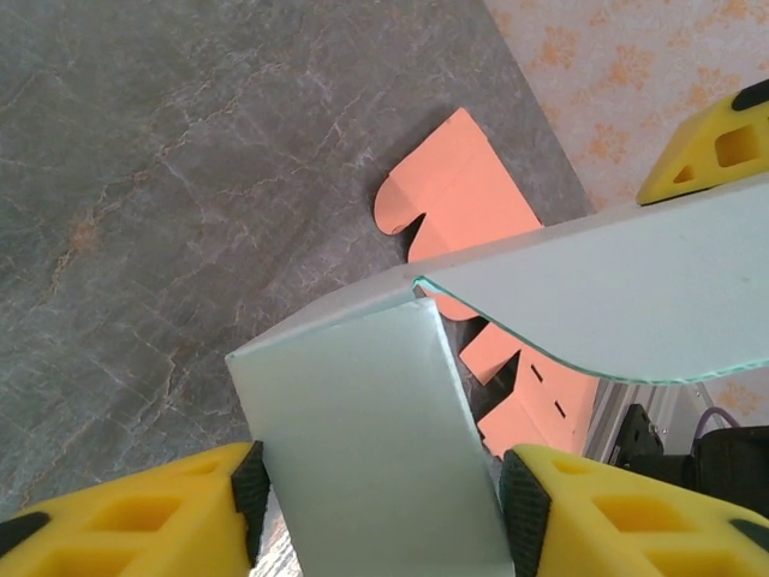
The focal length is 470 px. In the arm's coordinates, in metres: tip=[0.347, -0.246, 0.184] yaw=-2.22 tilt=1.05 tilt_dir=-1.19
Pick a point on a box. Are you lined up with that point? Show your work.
Box: at (361, 445)
Going straight down, the gripper lands at: (384, 464)
Offset right in the image ≈ -0.009 m
Offset up in the image ≈ 0.003 m
Image right, in the arm's axes = (cos(yaw), sin(yaw)) = (cos(-2.22), sin(-2.22)) = (-0.605, -0.797)
Image up, in the arm's axes = (-sin(yaw), cos(yaw)) = (0.797, -0.605)
Move = offset right × image right + offset up × image up = -0.009 × (-0.605, -0.797) + 0.003 × (0.797, -0.605) = (0.008, 0.005) m
Goal = tip + move = (0.347, -0.246) + (0.008, 0.005) = (0.355, -0.241) m
Length of the move = √(0.008² + 0.005²) = 0.009 m
Lined up (within 0.02 m)? 0.009 < 0.02, so yes
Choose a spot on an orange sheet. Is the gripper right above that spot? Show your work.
Orange sheet: at (463, 179)
Going straight down, the gripper lands at: (384, 464)
Offset right in the image ≈ 0.214 m
Offset up in the image ≈ 0.240 m
Image right, in the arm's axes = (cos(yaw), sin(yaw)) = (cos(-2.22), sin(-2.22)) = (-0.605, -0.797)
Image up, in the arm's axes = (-sin(yaw), cos(yaw)) = (0.797, -0.605)
Move = offset right × image right + offset up × image up = 0.214 × (-0.605, -0.797) + 0.240 × (0.797, -0.605) = (0.062, -0.316) m
Goal = tip + move = (0.347, -0.246) + (0.062, -0.316) = (0.409, -0.562) m
Length of the move = √(0.062² + (-0.316)²) = 0.322 m
Lined up (within 0.02 m)? 0.322 ≥ 0.02, so no
